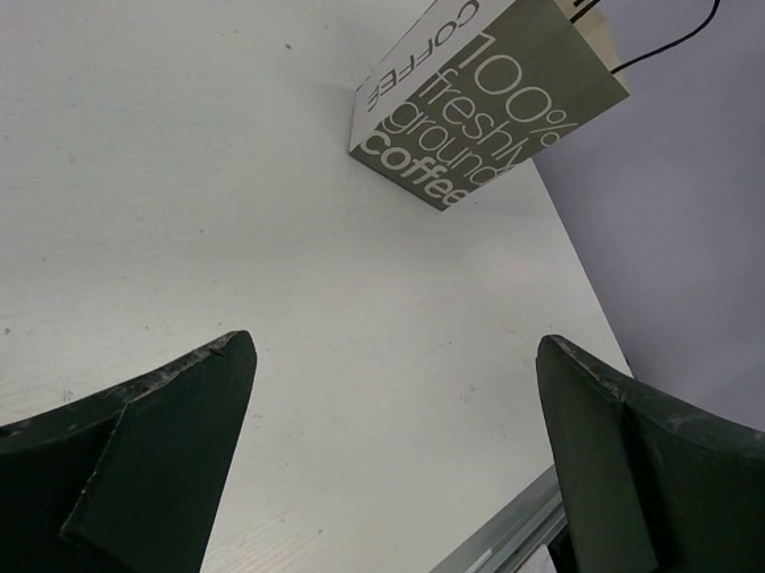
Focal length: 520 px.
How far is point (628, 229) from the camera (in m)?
0.756
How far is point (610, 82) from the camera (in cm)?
41.5
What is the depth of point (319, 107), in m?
0.498
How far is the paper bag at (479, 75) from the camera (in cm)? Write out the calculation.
Physical size: about 24.3 cm
Edge pixels: (352, 156), (593, 3)
Size in pixels = sqrt((593 - 352)^2 + (156 - 3)^2) = 285 px
Distance from the camera = focal length * physical size / size in pixels = 520 * 24.3 / 285 = 44.3 cm
